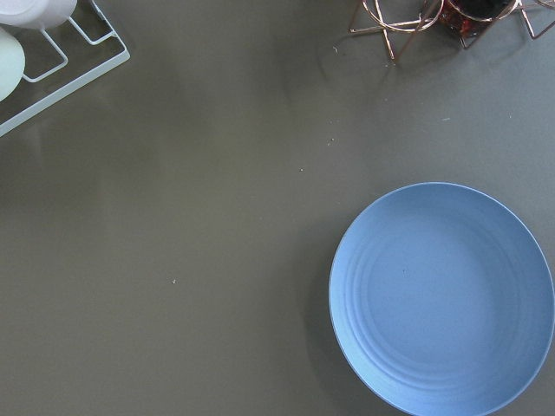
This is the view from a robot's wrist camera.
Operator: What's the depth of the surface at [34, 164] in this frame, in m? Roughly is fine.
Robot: 0.41 meters
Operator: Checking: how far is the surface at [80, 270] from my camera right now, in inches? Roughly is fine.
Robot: 15 inches
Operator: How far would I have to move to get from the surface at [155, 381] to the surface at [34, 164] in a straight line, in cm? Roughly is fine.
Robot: 25 centimeters
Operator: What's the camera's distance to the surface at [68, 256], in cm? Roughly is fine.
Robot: 39 centimeters
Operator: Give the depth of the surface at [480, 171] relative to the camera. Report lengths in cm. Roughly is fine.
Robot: 44 centimeters
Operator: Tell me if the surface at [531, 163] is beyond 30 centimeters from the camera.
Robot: Yes
